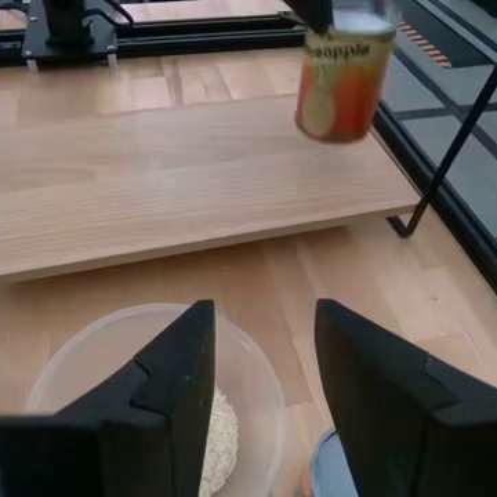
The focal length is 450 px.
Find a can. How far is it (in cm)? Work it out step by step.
Pixel: (344, 80)
Edges: (302, 64), (383, 74)
Span in pixels = sqrt((383 - 302)^2 + (74 - 64)^2) = 82 px
True span ≈ 6.1 cm
Depth = focal length * true span / span in pixels = 450 * 6.1 / 82 = 33.5 cm
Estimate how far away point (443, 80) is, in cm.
249.4
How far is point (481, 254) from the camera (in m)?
0.415
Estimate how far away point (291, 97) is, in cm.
51.7
